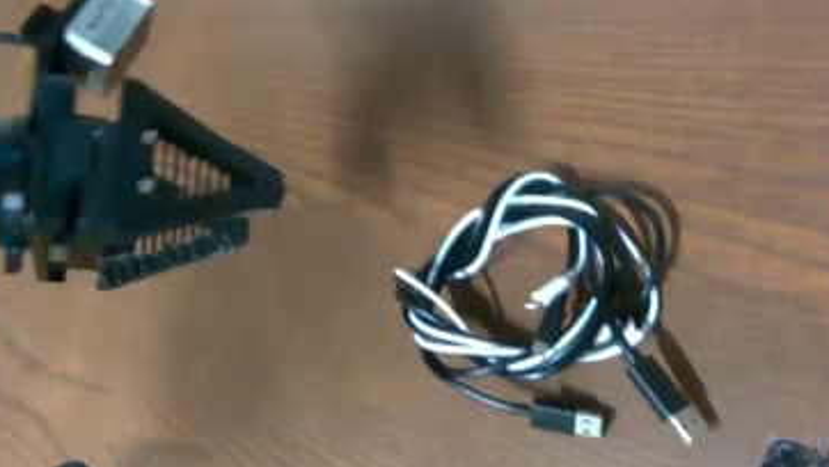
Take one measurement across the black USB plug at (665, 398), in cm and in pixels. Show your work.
Actual span ~ 3.9 cm
Opposite edges: (634, 360), (694, 432)
Apparent span = sqrt((694 - 634)**2 + (432 - 360)**2) = 94 px
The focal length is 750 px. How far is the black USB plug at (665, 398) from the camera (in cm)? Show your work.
Distance = focal length * actual span / apparent span = 750 * 3.9 / 94 = 31.1 cm
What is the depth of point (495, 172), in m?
0.42
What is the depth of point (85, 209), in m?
0.28
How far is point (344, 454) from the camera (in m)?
0.43
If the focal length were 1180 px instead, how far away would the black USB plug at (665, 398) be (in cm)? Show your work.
Distance = focal length * actual span / apparent span = 1180 * 3.9 / 94 = 49.0 cm
